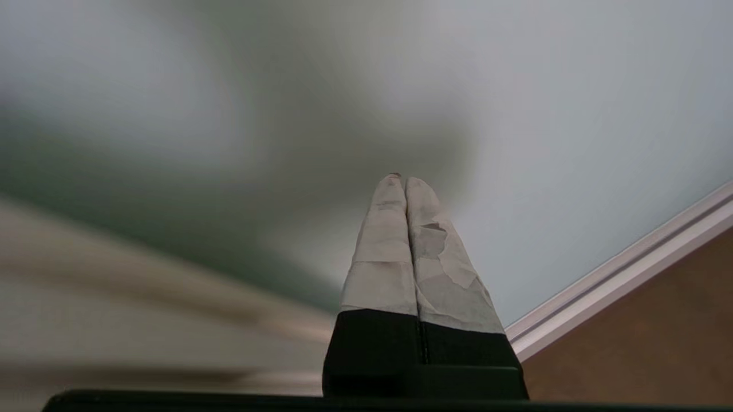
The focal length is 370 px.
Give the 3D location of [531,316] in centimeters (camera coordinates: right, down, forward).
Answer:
(28.4, 19.0, 64.1)

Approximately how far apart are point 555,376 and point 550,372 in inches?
0.43

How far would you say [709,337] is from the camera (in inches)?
24.65

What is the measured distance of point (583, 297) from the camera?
636mm

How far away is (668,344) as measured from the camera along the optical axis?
0.638 meters

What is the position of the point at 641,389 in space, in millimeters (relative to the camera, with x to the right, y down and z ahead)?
(464, 311, 622)

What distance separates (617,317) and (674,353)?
0.096 m

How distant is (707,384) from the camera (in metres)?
0.601

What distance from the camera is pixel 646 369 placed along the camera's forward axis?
63.2cm

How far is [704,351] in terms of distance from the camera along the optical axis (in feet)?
2.034

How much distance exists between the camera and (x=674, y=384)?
24.08 inches

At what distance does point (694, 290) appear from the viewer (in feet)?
2.164

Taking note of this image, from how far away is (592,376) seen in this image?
651 mm

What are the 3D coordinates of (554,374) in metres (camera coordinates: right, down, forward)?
(0.339, 0.307, 0.670)
